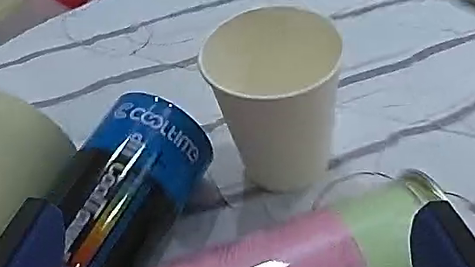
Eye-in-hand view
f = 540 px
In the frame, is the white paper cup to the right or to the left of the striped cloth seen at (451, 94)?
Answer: left
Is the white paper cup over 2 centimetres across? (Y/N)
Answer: Y
